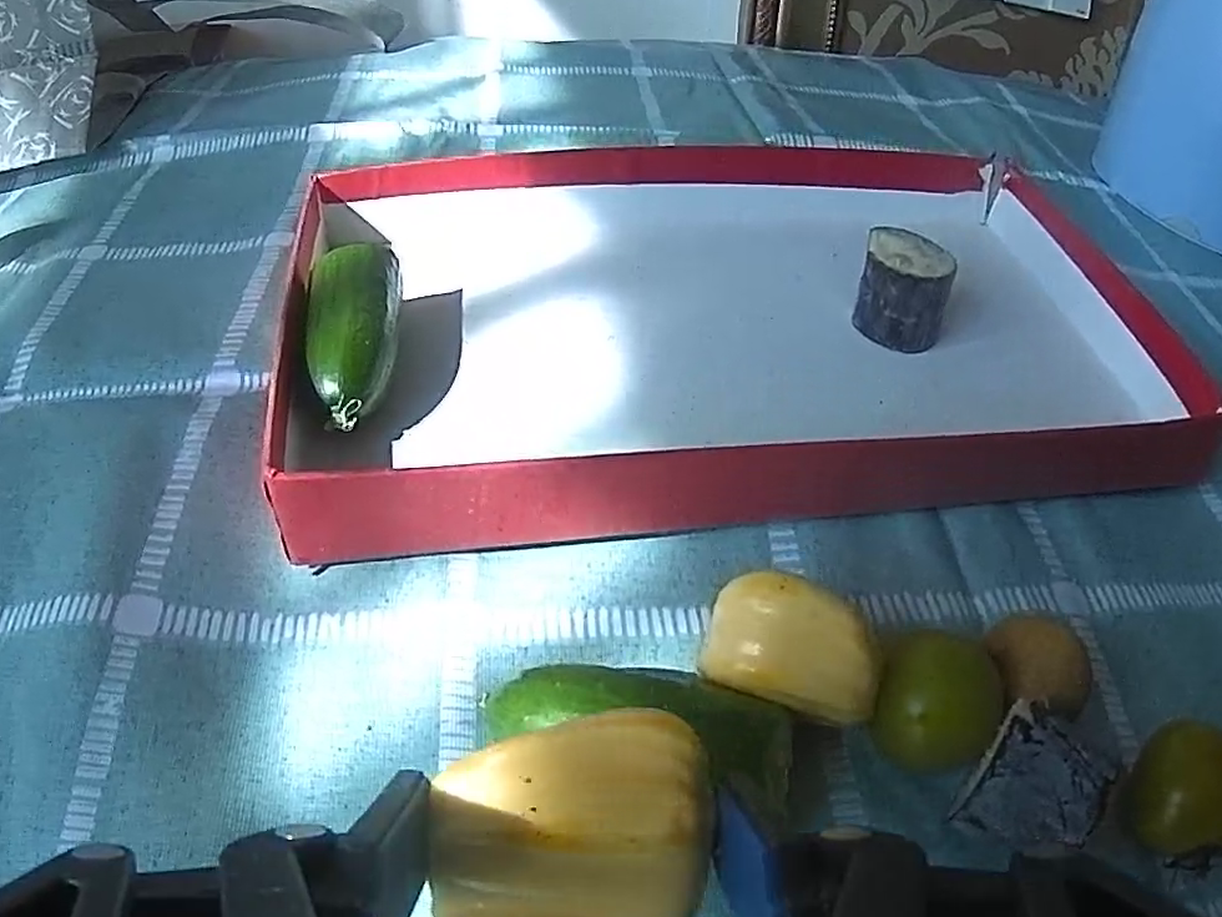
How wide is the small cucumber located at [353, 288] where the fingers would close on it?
0.029 m

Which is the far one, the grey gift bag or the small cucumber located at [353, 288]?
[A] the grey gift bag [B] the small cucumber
[A]

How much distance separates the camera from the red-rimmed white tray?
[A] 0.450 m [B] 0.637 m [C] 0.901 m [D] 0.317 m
[D]

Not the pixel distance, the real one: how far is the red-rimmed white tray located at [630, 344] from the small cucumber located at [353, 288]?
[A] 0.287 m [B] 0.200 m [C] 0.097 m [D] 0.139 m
[C]

